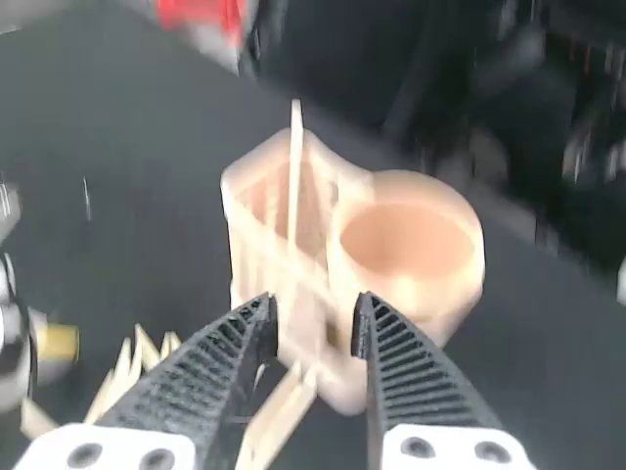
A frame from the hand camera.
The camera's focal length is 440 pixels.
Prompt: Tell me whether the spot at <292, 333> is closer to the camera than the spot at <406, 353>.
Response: nope

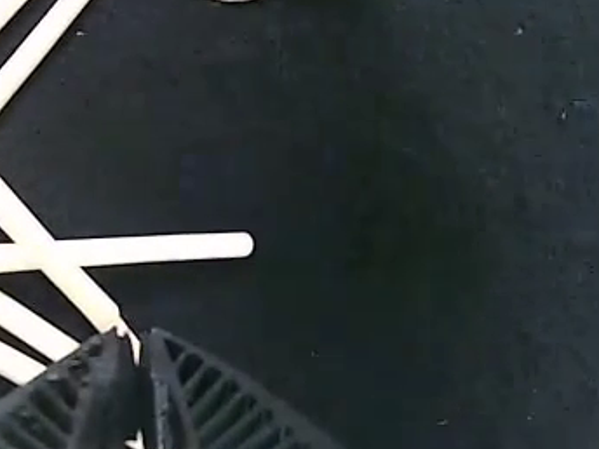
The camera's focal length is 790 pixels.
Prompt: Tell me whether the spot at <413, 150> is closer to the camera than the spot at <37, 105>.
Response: nope

